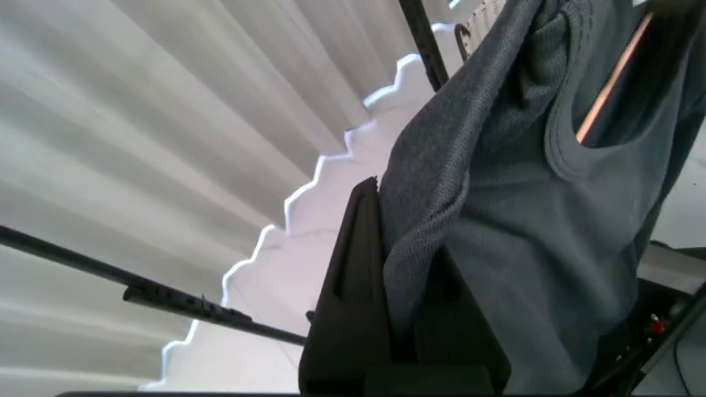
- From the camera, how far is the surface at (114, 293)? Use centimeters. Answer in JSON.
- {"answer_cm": 115.9}
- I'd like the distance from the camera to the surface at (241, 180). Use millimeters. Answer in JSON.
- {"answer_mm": 1308}
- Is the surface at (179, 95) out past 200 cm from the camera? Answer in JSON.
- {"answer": false}
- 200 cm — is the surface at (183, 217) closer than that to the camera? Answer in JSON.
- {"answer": true}
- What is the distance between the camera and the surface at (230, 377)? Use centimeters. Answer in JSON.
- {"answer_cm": 126.6}
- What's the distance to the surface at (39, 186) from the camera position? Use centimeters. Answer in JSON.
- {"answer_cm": 91.9}
